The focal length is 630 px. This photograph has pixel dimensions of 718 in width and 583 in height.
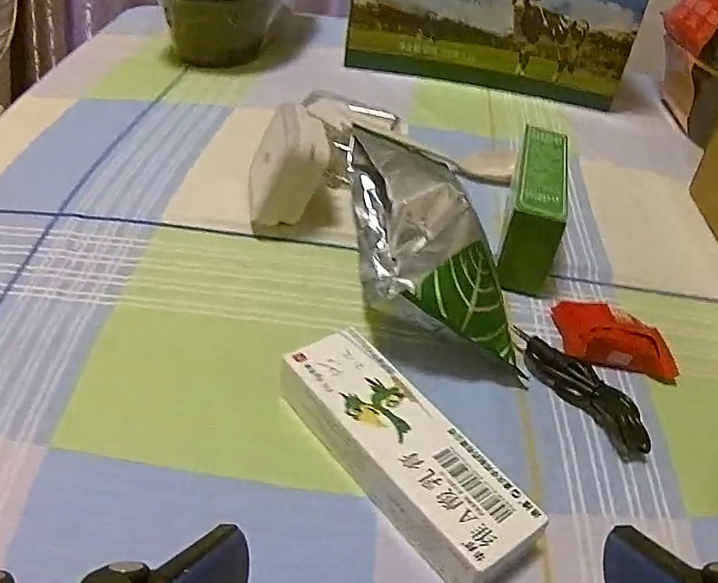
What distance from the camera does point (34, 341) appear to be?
0.299m

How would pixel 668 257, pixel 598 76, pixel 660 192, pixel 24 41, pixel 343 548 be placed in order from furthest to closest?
pixel 24 41 → pixel 598 76 → pixel 660 192 → pixel 668 257 → pixel 343 548

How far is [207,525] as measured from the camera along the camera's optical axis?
233 mm

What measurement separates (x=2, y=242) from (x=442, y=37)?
0.422 m

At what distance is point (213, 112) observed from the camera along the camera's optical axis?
0.502m

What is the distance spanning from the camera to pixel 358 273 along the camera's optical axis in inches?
14.34

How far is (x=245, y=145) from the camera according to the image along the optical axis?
0.464m

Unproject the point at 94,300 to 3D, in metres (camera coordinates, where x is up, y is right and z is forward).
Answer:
(-0.001, -0.146, 0.327)

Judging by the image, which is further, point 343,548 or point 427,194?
point 427,194

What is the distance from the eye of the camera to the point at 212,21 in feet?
1.731

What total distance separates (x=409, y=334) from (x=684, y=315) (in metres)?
0.186

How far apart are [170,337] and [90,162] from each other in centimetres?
19.8

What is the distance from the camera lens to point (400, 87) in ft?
1.880

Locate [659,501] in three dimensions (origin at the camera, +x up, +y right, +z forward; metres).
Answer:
(-0.095, 0.139, 0.258)

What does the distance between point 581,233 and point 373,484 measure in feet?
0.861

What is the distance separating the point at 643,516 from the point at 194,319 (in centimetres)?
24.1

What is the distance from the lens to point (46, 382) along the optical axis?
0.919 feet

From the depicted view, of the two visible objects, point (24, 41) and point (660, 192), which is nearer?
point (660, 192)

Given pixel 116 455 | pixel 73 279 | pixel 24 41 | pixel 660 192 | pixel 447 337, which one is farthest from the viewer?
pixel 24 41

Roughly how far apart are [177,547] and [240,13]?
0.464 metres

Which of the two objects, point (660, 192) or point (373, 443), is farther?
point (660, 192)

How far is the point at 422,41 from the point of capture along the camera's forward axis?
0.573 metres

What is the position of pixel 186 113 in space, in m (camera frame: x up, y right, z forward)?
(0.149, -0.144, 0.499)
